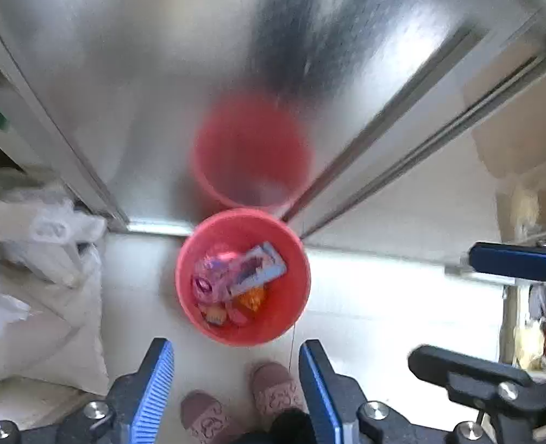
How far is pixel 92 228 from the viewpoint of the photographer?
1.783 ft

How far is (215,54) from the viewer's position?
0.703ft

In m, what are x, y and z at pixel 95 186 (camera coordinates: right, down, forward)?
(-0.266, -0.060, 0.453)

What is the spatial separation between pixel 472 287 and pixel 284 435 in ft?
2.516

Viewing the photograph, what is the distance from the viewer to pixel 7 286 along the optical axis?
339 mm

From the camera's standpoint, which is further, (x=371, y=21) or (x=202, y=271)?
(x=202, y=271)

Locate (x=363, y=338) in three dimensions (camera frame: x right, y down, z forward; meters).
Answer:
(0.240, 0.292, 0.798)

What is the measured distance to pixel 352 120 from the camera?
28.9 centimetres

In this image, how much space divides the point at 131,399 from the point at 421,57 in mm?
246

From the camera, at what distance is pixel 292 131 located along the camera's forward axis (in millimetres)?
320

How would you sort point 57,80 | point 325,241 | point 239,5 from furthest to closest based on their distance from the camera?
point 325,241, point 57,80, point 239,5

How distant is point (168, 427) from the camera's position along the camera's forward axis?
2.048 ft

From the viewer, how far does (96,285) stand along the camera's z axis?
0.561 m

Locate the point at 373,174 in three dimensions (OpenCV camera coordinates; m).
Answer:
(0.124, -0.060, 0.394)

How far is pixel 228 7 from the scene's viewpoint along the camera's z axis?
6.65 inches

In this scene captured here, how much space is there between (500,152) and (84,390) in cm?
72.4

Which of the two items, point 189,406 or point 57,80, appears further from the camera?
point 189,406

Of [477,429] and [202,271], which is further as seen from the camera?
[202,271]

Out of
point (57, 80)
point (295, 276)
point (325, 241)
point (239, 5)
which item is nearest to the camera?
point (239, 5)

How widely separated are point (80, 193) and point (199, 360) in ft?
1.441

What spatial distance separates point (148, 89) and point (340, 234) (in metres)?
0.521

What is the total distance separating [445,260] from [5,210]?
38.80 inches

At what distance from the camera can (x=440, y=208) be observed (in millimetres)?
474
